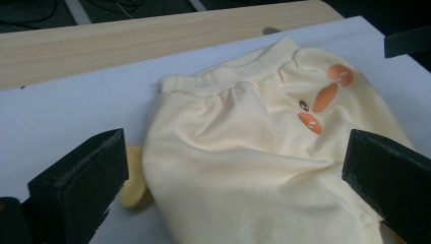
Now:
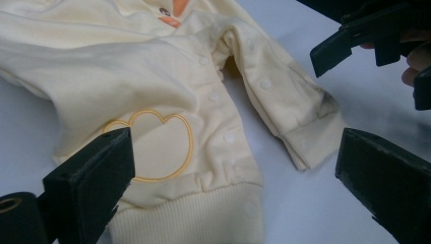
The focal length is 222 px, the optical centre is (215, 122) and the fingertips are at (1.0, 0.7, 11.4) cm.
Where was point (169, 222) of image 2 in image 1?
out of view
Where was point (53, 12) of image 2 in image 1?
[215, 133]
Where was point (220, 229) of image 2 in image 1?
out of view
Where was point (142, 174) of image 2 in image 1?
out of view
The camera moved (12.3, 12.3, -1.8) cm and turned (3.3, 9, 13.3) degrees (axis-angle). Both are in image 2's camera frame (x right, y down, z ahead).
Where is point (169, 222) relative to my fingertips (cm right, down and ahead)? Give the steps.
In image 1: out of view, so can't triangulate
Depth ≈ 12.5 cm
Right of the camera = (x − centre x) × depth / focal length = (169 − 215) × 12.5 / 222 = -2.6 cm
Down from the camera = (y − centre y) × depth / focal length = (222 − 122) × 12.5 / 222 = 5.6 cm
From the fingertips = (right, down, depth) − fingertips = (-2.6, 5.6, 12.5) − (1.0, 0.7, 11.4) = (-3.6, 4.9, 1.1) cm
Is that point where the fingertips would close? no
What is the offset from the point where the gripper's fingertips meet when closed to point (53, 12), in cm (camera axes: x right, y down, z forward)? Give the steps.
In image 1: (215, 133)
Lens distortion: small
With the camera's turn undone = (215, 133) rotated by (-3.3, -9, -13.3) degrees = (184, 150)
Parallax in y = 150 − 12 = 138 px
Pixels from centre = 150 − 122 = 28 px
Depth = (focal length × move down − pixels from centre × move ahead) / parallax = (222 × 12.3 − 28 × (-1.8)) / 138 = (2730.6 − (-50.4)) / 138 = 2781 / 138 = 20.2 cm
Right of the camera ≈ -15.0 cm
Down from the camera ≈ -10.2 cm
From the fingertips = (right, down, depth) − fingertips = (-15.0, -10.2, 20.2) − (1.0, 0.7, 11.4) = (-16.0, -10.9, 8.8) cm
Is that point where the fingertips would close? no
